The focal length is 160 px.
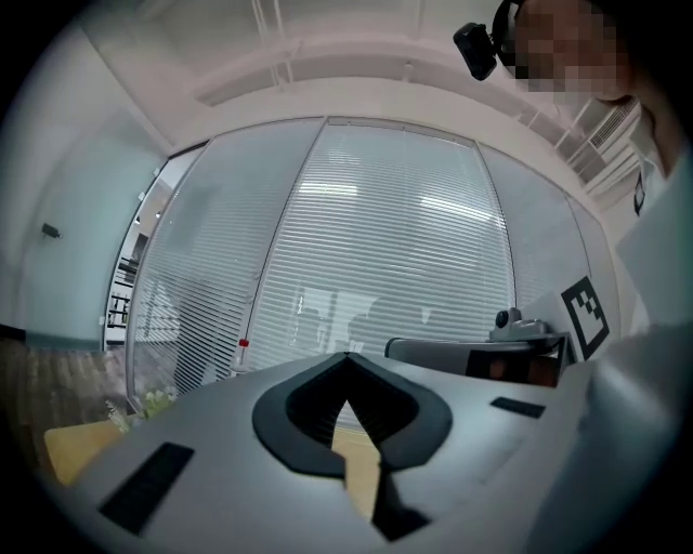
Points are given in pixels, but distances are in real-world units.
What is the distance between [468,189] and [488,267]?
428 mm

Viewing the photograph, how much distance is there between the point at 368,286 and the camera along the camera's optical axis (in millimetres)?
576

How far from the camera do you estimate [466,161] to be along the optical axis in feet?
2.41

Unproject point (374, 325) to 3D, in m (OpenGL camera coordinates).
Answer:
(0.097, -0.170, -0.541)

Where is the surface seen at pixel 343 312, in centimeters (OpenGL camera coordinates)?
(-0.6, -12.8, -55.9)

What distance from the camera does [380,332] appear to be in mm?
532

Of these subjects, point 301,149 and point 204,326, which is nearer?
point 204,326

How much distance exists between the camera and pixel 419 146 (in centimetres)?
77.4

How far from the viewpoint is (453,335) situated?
1.665ft

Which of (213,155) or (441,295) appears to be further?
(213,155)

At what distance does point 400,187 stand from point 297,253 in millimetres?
553

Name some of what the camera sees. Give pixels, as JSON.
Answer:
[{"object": "flowers", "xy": [147, 404]}]

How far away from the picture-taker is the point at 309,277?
0.60 metres

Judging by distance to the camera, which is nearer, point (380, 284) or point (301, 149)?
point (380, 284)

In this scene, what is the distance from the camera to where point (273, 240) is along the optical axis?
64.0 cm

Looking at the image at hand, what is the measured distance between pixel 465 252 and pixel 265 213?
0.89 metres

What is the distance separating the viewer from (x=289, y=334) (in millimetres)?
549

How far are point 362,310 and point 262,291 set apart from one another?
387 millimetres
